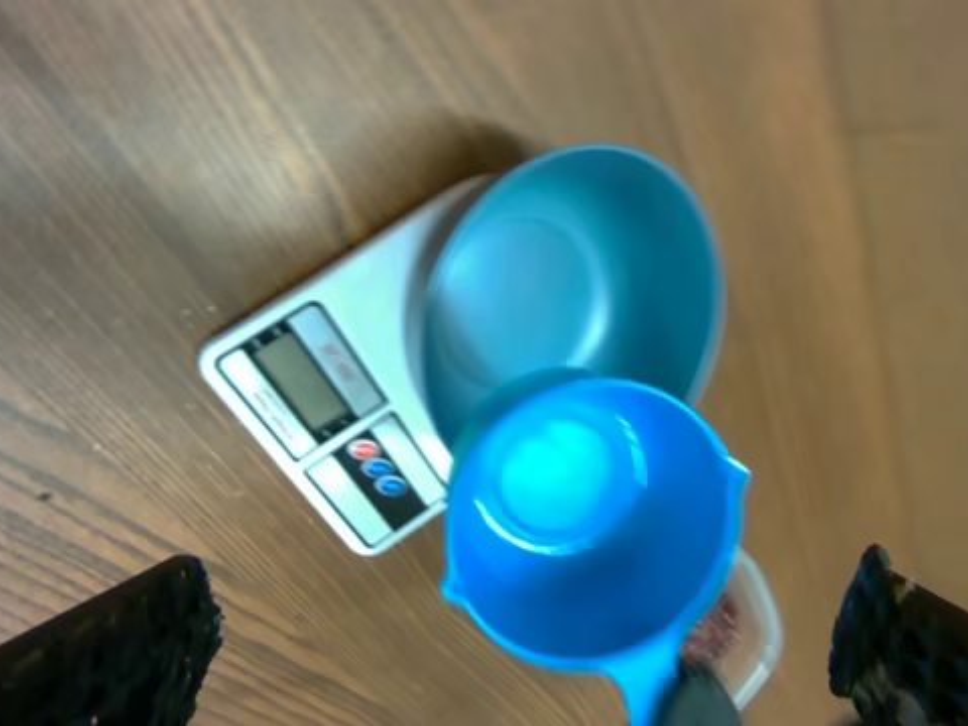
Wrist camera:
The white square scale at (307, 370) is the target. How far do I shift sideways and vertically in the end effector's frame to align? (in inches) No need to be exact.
left 4in, down 3in
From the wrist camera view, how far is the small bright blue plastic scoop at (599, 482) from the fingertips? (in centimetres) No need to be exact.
12cm
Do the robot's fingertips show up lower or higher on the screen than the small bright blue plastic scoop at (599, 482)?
lower
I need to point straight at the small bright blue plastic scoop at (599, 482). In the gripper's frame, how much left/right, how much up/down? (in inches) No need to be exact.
right 1in, down 2in
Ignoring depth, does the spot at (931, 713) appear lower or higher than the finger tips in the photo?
lower
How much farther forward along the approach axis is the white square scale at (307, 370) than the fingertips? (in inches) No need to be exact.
8in
